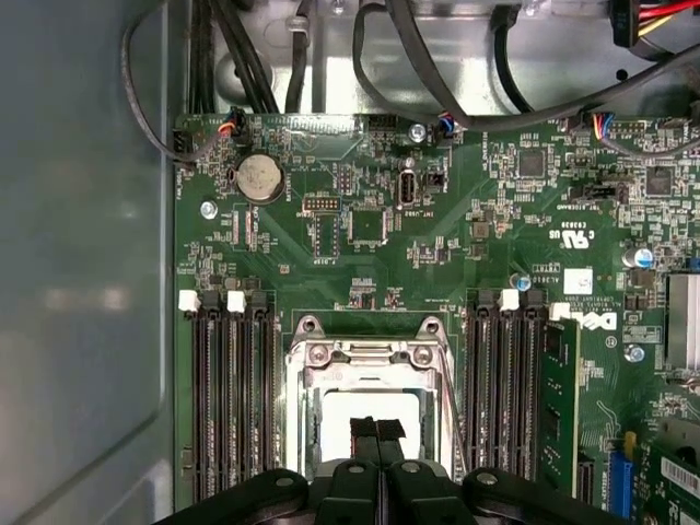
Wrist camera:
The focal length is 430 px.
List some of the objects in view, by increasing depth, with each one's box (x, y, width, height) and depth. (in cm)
- silver screw: [477, 472, 21, 14], 10.7 cm
- black cable: [386, 0, 314, 132], 13.0 cm
- black cable: [120, 0, 99, 163], 15.4 cm
- black RAM slot: [514, 291, 34, 189], 18.3 cm
- silver screw: [413, 347, 20, 18], 19.1 cm
- silver screw: [308, 345, 20, 19], 19.2 cm
- black RAM slot: [495, 310, 29, 161], 19.3 cm
- silver screw: [625, 345, 20, 18], 19.4 cm
- silver screw: [408, 122, 20, 21], 19.5 cm
- silver screw: [200, 201, 18, 19], 19.6 cm
- green circuit board: [175, 115, 525, 394], 19.7 cm
- black cable: [490, 4, 44, 109], 19.9 cm
- black cable: [352, 3, 86, 121], 20.3 cm
- black cable: [219, 0, 60, 114], 20.4 cm
- black cable: [210, 0, 57, 113], 20.5 cm
- black cable: [284, 0, 28, 113], 20.9 cm

